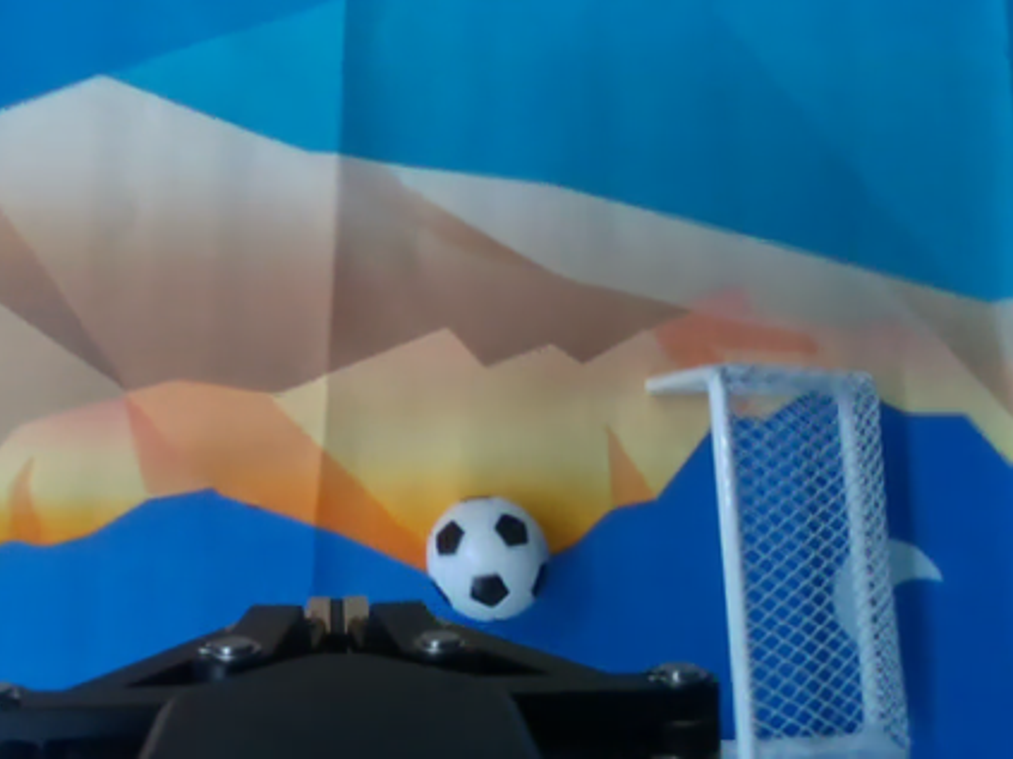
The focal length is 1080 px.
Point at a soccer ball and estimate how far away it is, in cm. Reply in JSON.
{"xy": [484, 551], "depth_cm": 28.9}
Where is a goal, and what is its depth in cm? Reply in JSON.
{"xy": [820, 707], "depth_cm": 31.6}
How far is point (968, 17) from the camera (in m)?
0.35
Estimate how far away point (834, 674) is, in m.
0.32
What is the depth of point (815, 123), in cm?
34.4
